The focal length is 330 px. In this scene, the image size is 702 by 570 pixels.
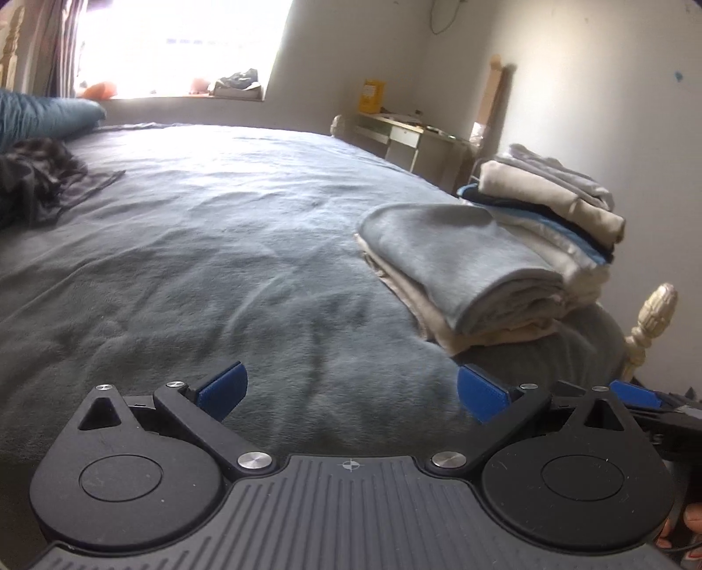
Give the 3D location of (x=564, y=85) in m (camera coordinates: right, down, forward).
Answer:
(1.204, -1.165, 1.313)

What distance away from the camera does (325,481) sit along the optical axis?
5.6cm

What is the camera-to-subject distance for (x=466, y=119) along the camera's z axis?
195.3cm

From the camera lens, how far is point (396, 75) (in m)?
2.16

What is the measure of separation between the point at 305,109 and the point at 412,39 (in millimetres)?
1073

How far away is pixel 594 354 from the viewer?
41.7 cm

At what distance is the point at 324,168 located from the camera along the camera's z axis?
2.969 ft

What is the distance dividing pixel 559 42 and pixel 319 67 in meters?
1.62

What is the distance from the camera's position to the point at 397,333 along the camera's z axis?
34.5cm

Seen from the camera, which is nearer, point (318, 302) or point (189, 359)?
point (189, 359)

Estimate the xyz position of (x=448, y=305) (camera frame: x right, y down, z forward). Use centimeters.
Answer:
(9.1, 1.4, 30.4)

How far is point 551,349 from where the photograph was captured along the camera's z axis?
0.39m

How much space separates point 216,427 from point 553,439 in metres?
0.08

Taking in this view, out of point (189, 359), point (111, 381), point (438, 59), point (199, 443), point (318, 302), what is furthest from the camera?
point (438, 59)

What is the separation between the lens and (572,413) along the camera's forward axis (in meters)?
0.07

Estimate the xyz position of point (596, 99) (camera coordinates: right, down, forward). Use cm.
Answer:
(130.3, -102.1, 117.4)

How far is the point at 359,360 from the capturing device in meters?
0.30

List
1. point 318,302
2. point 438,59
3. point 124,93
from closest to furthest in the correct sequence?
point 318,302 → point 124,93 → point 438,59

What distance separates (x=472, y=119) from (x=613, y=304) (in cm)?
146.1

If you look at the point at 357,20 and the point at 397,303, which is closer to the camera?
the point at 397,303

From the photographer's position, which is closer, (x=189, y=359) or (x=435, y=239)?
(x=189, y=359)

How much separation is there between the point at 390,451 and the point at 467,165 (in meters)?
2.05

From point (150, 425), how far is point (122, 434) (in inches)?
0.91
